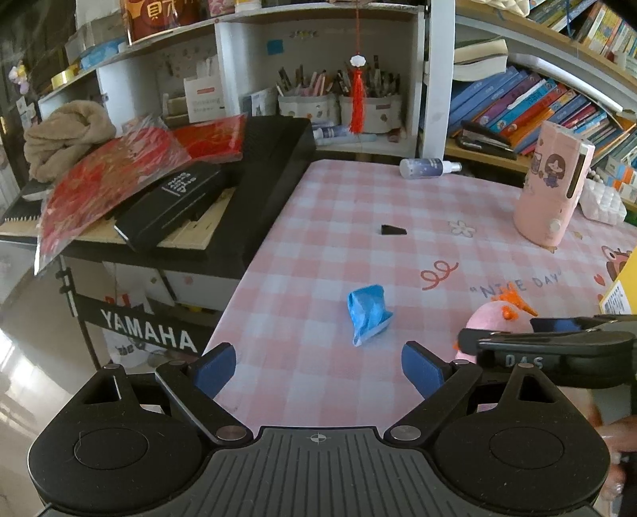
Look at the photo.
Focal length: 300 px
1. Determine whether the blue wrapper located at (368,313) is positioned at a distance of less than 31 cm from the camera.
yes
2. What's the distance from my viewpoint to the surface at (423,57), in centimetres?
39.5 cm
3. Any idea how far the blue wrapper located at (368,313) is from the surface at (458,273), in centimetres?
12.9 cm
